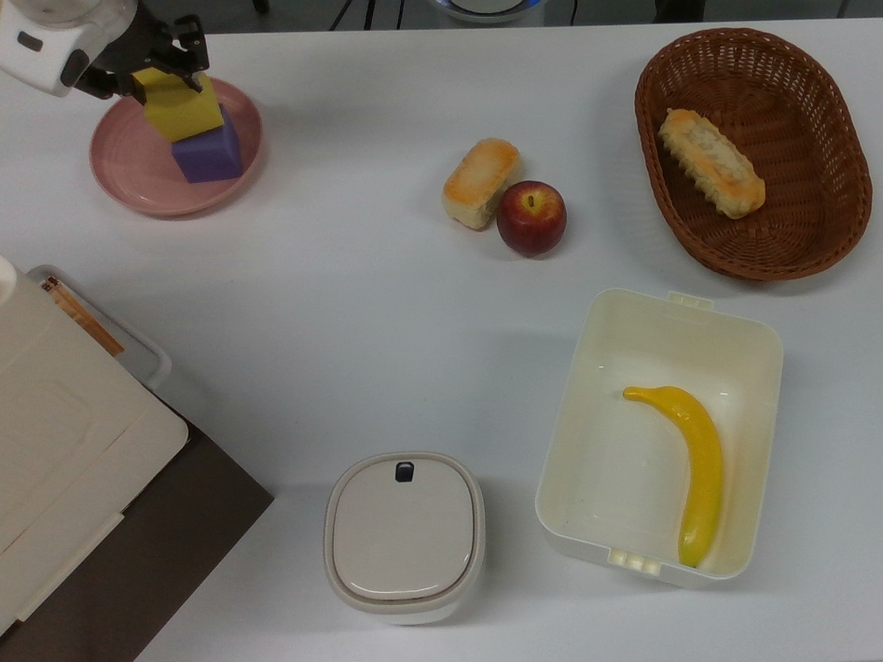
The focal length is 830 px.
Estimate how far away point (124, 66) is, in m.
0.75
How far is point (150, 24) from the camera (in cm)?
75.0
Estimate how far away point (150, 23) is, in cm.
75.0
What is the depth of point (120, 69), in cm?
75.6
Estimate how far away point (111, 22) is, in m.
0.69
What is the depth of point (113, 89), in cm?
83.7
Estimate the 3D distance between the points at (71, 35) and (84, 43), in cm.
1.2
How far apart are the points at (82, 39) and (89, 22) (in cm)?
1.5
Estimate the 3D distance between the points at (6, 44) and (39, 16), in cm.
4.7
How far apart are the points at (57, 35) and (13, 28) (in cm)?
3.8
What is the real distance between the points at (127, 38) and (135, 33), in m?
0.01
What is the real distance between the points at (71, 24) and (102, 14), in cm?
2.5
